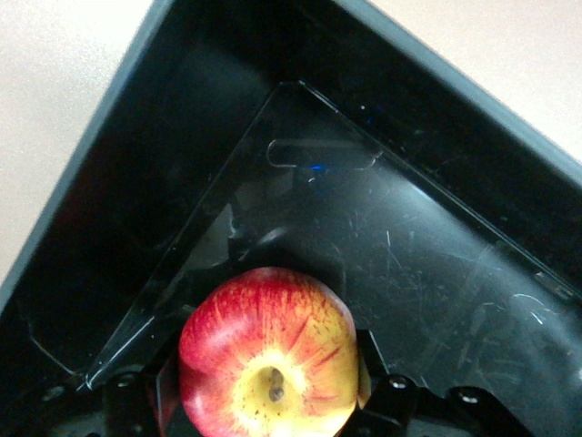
Say how far the box floor seen at (410, 228) is from the surface at (290, 395). Report lengths in millimetres. Answer in JSON.

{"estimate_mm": 99}

Find the real distance, not the image one, between the surface at (540, 72) and the surface at (193, 335). Report lengths in millimetres. Answer in JSON.

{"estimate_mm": 189}

Find the distance between the box floor seen at (410, 228) and the camera. Report lengths in millimetres. Answer in JSON.

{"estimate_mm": 178}

Which one is farther, camera-wise: the surface at (354, 310) or the surface at (50, 256)? Answer in JSON.

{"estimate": "surface at (354, 310)"}

Checking: how far is the surface at (193, 335) from my camera right now, in millimetres? Answer in JSON.

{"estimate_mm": 130}

Is the surface at (290, 395) nearer to the camera than the surface at (540, 72), or the other way round? Answer in JSON.

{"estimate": "surface at (290, 395)"}

What is the depth value of the surface at (91, 78), in millimetres? Answer in JSON.

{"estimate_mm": 182}

